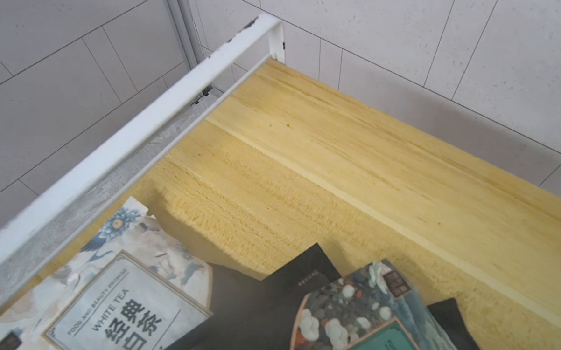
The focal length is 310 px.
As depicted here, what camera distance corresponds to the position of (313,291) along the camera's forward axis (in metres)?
0.11

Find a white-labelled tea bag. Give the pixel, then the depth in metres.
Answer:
[113,320], 0.116 metres

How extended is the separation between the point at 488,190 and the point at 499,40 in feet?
0.78

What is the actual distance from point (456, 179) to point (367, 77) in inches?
12.67

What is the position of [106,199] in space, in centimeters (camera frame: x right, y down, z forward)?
(-7.8, 1.2, 14.9)

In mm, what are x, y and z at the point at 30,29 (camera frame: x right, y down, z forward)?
(-353, -187, 513)

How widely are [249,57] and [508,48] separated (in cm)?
26.3

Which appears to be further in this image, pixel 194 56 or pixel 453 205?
pixel 194 56

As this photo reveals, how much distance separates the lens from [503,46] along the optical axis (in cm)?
30.7

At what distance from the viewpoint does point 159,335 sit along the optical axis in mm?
113

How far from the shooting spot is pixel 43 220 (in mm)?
126

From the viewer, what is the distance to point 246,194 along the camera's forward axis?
0.15m

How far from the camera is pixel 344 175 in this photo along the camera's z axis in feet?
0.50

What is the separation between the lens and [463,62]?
342mm

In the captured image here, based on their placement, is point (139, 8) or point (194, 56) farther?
point (194, 56)

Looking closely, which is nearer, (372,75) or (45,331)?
(45,331)

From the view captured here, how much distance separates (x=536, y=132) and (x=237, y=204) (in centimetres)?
34.7

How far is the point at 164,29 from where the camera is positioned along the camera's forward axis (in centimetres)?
66.0
